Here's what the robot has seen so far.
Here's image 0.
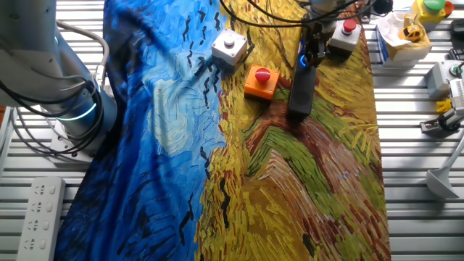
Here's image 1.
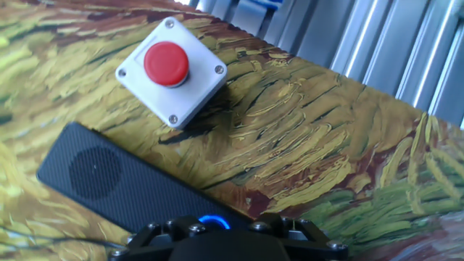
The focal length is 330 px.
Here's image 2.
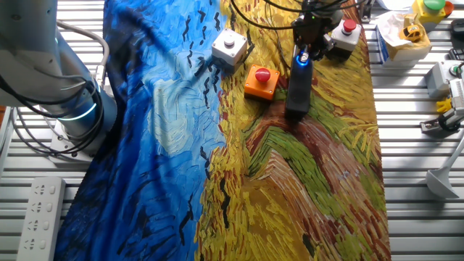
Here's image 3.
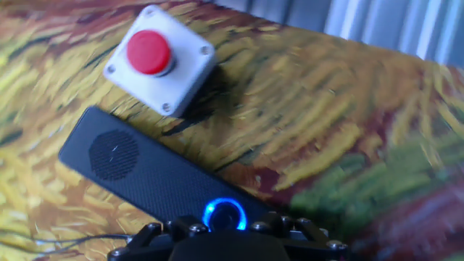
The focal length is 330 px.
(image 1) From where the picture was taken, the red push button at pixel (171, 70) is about 10 in away.
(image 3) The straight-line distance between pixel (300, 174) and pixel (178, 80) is 6 in.
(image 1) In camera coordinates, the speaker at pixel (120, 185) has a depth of 11 in.
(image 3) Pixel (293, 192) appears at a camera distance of 13 in.
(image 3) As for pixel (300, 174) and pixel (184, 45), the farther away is pixel (300, 174).
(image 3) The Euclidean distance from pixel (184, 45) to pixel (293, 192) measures 7 in.
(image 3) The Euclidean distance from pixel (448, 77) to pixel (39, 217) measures 17 in.
